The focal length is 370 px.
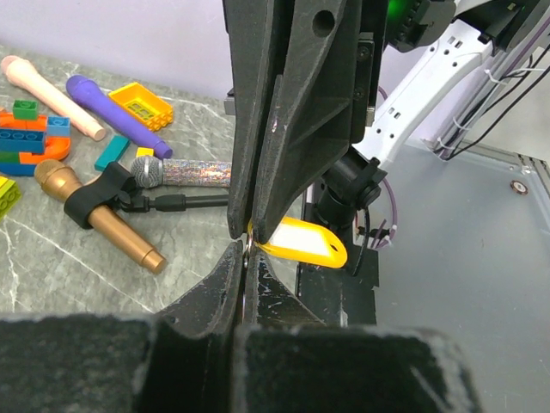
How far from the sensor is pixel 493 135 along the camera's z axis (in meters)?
0.943

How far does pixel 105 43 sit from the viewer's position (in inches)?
28.87

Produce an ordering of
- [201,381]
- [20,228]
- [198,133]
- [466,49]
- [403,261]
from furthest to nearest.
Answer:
[198,133] > [403,261] > [20,228] > [466,49] > [201,381]

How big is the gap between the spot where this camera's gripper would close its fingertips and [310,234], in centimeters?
2.8

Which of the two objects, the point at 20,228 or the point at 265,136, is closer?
the point at 265,136

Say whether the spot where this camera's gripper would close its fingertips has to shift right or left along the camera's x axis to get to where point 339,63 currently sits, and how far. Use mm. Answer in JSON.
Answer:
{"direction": "right", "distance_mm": 37}

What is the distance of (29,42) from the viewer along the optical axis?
0.748m

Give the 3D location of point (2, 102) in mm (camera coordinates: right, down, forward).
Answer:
(-470, -178, 620)

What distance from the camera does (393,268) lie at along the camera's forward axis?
23.20 inches

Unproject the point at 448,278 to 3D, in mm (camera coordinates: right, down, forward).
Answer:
(280, 116, 605)

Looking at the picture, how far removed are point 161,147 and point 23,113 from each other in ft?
0.707

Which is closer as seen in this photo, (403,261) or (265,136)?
(265,136)

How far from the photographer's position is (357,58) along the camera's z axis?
0.539ft

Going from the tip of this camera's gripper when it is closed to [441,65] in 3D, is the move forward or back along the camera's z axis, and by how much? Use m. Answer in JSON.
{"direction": "forward", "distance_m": 0.304}

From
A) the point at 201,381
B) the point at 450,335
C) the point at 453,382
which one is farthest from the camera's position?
the point at 450,335

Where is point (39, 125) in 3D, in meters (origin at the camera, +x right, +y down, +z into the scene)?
(-0.379, -0.131, 0.583)

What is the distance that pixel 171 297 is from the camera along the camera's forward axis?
480 mm

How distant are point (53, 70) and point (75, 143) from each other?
0.697 ft

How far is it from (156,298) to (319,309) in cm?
21.9

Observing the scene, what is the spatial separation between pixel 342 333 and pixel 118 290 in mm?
491

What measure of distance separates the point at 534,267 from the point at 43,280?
30.89 inches

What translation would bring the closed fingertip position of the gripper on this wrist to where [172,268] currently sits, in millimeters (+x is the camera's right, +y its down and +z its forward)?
(-131, 67, 356)

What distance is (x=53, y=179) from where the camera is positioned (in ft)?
1.647

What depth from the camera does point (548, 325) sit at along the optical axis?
595mm

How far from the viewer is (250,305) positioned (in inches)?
3.41

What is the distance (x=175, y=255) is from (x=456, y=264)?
0.459m

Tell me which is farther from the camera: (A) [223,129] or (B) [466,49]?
(A) [223,129]
